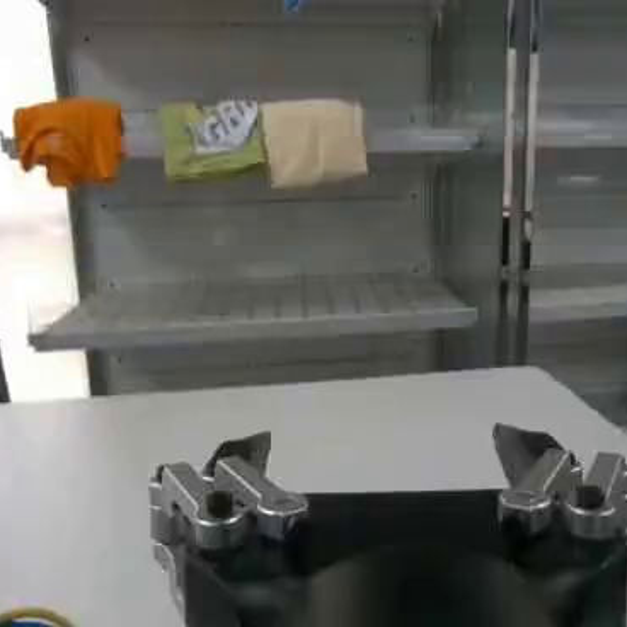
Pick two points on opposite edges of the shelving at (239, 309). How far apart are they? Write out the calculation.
Physical size ≈ 86.2 cm
Edges: (57, 320), (455, 298)
Size in the image = √((455 - 57)² + (320 - 298)²) = 399 px
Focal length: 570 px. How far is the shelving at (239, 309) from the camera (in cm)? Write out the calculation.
Depth = focal length × physical size / size in the image = 570 × 86.2 / 399 = 123.1 cm
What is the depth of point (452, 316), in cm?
120.1
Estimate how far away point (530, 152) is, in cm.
102.7
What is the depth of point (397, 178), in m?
1.486
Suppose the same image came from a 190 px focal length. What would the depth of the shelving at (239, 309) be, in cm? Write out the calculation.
Depth = focal length × physical size / size in the image = 190 × 86.2 / 399 = 41.0 cm
